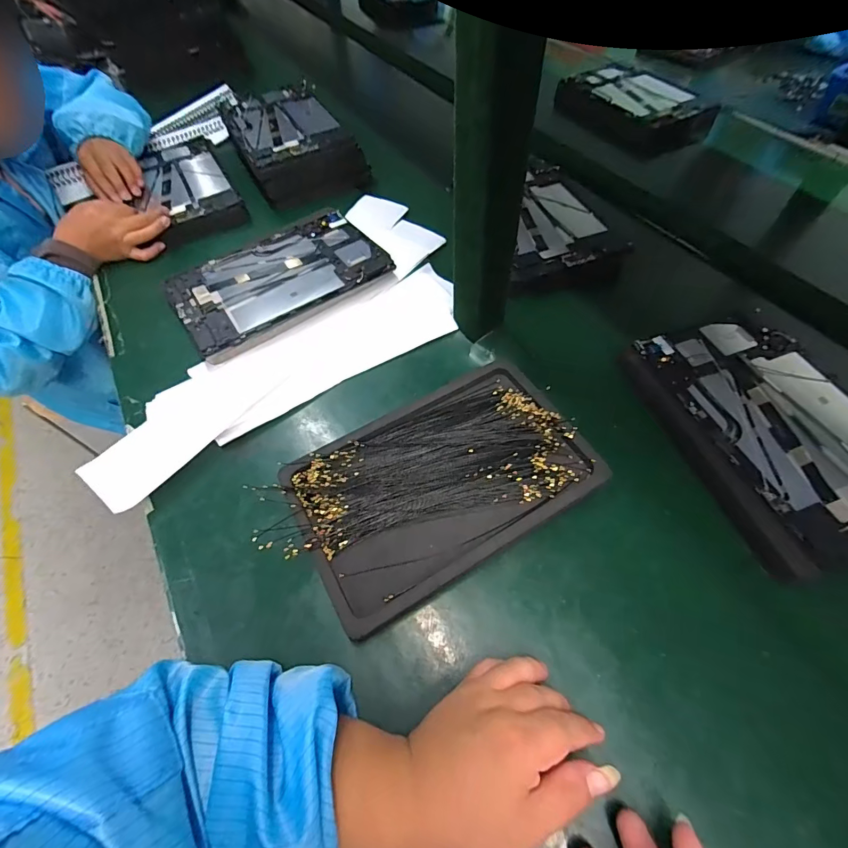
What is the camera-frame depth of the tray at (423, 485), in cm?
36.0
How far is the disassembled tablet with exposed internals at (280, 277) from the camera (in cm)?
50.6
